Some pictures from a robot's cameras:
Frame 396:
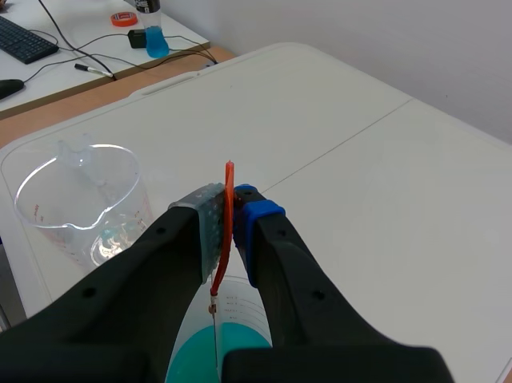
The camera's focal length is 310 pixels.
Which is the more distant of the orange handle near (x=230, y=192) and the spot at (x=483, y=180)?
spot at (x=483, y=180)
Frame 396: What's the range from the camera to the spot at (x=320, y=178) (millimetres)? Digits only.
372
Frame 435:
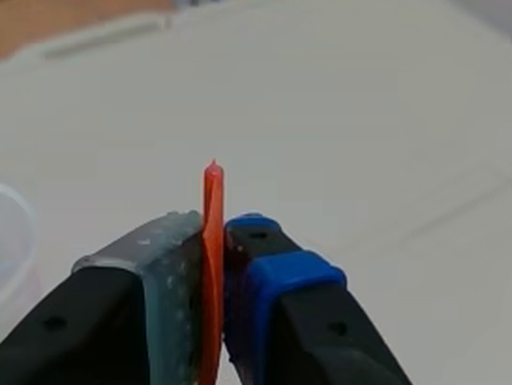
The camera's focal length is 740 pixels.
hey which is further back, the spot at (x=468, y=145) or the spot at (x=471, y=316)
spot at (x=468, y=145)
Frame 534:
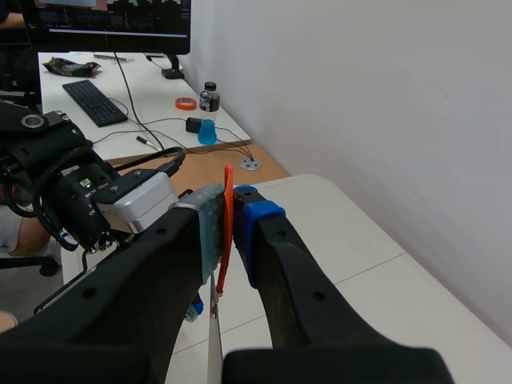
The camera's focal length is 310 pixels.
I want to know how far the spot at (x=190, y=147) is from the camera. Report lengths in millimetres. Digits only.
1121
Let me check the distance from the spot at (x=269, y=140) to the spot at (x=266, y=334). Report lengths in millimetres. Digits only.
828
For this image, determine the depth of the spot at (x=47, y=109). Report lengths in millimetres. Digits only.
1165
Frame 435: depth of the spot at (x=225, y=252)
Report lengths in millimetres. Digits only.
121
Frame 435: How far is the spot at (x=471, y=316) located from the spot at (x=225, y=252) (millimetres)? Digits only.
291
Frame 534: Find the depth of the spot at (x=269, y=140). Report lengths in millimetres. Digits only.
1158
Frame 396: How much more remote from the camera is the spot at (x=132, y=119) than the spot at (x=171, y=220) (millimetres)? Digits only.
341
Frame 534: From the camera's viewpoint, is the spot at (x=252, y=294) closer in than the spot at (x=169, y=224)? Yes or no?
No
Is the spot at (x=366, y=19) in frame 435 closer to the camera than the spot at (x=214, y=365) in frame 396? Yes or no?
No
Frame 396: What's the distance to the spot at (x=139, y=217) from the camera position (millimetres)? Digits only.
259
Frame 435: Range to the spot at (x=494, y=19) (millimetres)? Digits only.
744
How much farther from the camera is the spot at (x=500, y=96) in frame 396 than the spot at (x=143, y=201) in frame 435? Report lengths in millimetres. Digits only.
76
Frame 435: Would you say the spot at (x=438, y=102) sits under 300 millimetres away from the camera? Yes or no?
No
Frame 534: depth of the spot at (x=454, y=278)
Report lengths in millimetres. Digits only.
650
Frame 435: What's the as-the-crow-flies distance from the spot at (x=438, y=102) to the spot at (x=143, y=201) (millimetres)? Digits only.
221
